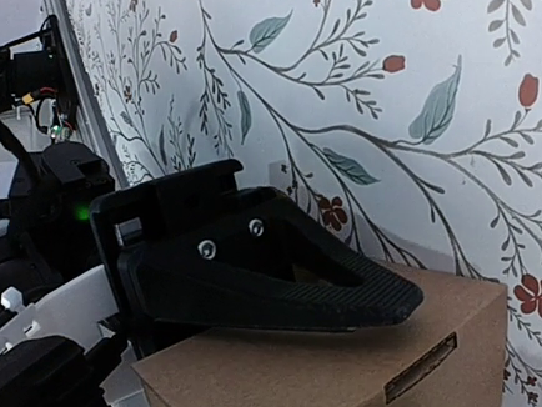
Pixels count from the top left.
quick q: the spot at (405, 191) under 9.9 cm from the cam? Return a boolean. False
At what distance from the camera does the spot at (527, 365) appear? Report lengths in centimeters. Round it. 12 cm.
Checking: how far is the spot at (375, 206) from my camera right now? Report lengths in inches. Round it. 6 in.
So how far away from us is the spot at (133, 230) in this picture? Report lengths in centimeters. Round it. 14 cm.
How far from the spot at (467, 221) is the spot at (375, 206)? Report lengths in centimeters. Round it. 4 cm.
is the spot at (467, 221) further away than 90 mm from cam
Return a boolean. True
